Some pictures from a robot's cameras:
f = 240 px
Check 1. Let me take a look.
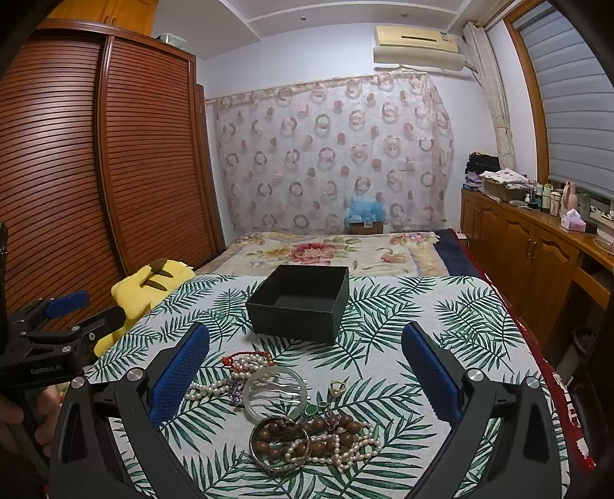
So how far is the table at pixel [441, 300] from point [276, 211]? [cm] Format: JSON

{"answer_cm": 211.0}

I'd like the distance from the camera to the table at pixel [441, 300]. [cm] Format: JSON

{"answer_cm": 35.4}

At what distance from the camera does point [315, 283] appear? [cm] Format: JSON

{"answer_cm": 41.3}

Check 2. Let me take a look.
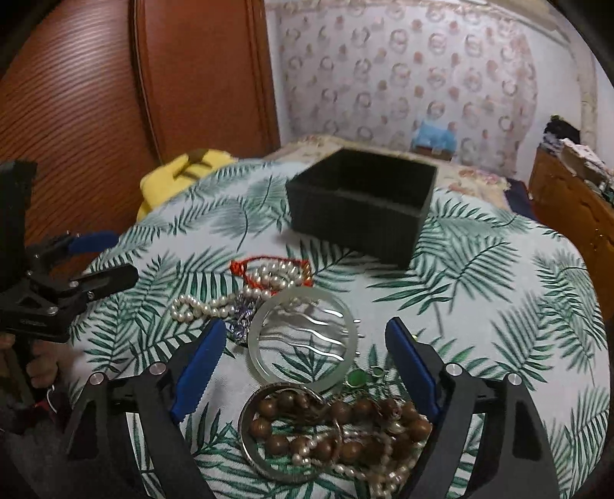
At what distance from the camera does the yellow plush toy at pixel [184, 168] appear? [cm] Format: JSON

{"answer_cm": 64.0}

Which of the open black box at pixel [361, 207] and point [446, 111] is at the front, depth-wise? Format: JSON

{"answer": "open black box at pixel [361, 207]"}

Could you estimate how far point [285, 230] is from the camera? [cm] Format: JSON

{"answer_cm": 25.6}

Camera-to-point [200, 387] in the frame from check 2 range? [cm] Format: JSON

{"answer_cm": 7.8}

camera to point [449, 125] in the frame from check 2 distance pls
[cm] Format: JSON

{"answer_cm": 146.3}

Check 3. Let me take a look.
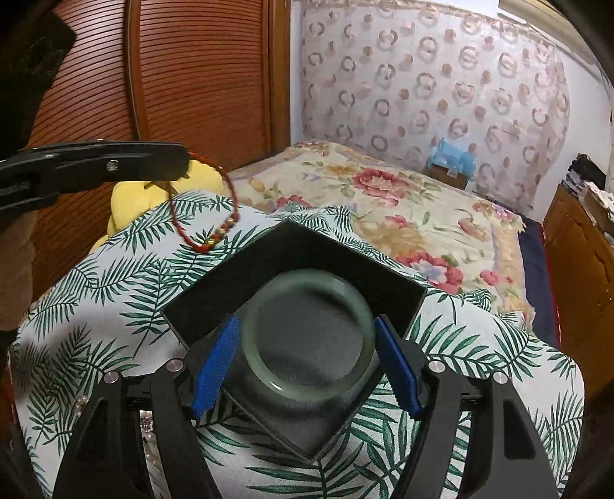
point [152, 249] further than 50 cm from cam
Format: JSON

{"answer": false}

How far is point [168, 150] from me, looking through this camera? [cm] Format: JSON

{"answer_cm": 9.1}

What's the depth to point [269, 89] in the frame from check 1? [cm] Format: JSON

{"answer_cm": 183.6}

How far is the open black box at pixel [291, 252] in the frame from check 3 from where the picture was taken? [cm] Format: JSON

{"answer_cm": 20.4}

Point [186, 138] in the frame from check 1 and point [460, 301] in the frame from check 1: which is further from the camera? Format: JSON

{"answer": "point [186, 138] in the frame from check 1"}

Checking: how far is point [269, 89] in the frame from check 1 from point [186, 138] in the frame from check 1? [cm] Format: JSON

{"answer_cm": 121.0}

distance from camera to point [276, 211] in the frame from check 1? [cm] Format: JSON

{"answer_cm": 232.0}

